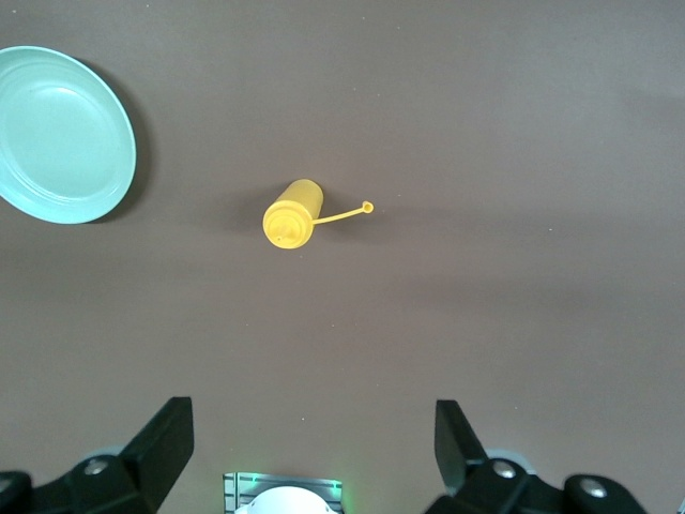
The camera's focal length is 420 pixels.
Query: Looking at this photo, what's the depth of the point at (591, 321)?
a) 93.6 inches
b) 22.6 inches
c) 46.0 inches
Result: b)
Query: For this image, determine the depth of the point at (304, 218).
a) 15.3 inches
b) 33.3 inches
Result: a)
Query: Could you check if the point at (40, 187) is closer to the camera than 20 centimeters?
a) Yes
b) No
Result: b)
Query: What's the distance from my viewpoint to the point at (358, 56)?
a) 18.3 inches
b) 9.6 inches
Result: a)
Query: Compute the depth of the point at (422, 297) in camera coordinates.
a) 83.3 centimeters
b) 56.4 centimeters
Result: b)
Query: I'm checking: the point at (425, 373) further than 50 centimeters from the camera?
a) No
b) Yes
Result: b)
